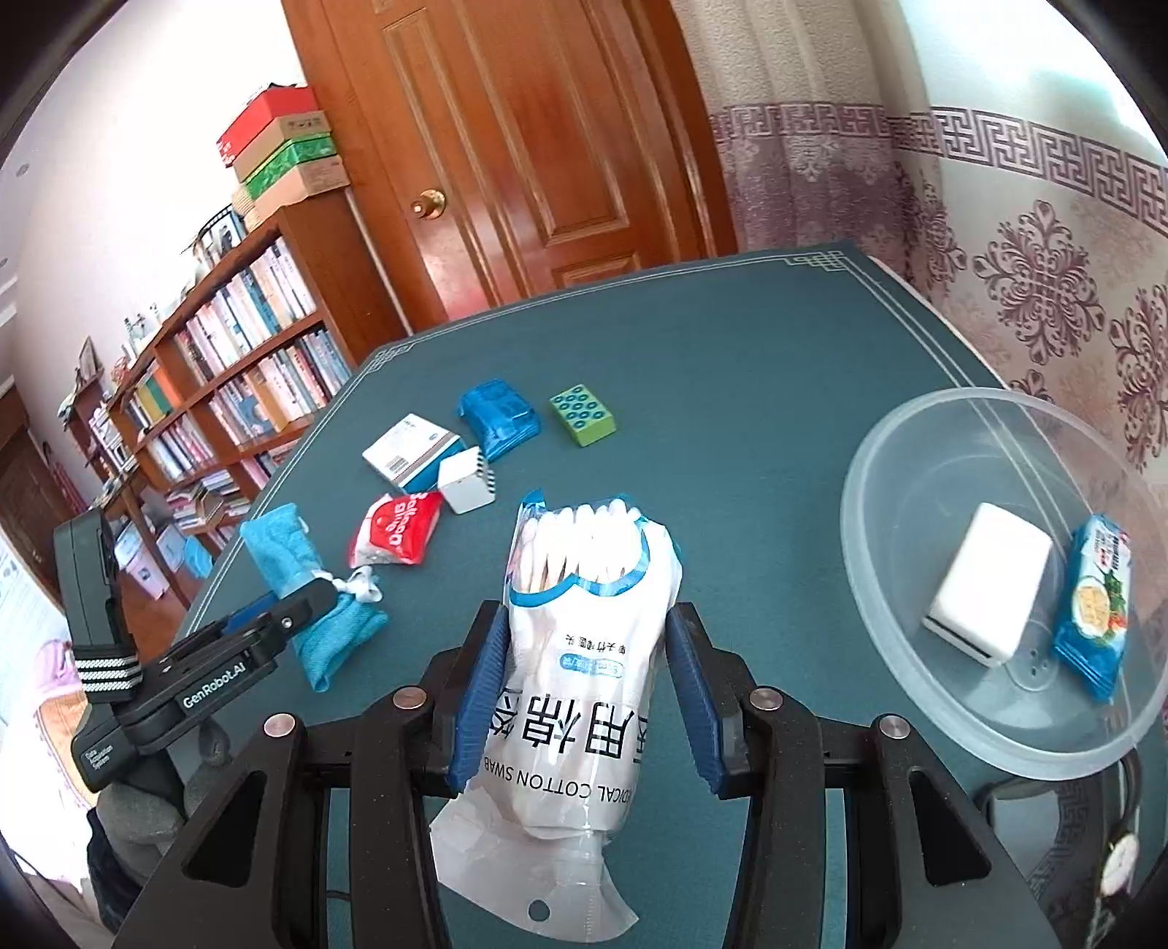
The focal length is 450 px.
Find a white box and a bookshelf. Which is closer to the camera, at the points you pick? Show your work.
White box: at (464, 476), depth ≈ 29.2 cm
Bookshelf: at (318, 232), depth ≈ 73.2 cm
Depths: 29.2 < 73.2
Answer: white box
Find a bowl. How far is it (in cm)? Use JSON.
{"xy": [955, 450], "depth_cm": 20.2}
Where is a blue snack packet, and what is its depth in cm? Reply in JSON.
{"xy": [496, 413], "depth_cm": 35.0}
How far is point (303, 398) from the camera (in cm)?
105.1
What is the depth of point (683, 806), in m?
0.143
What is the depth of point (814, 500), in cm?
22.7
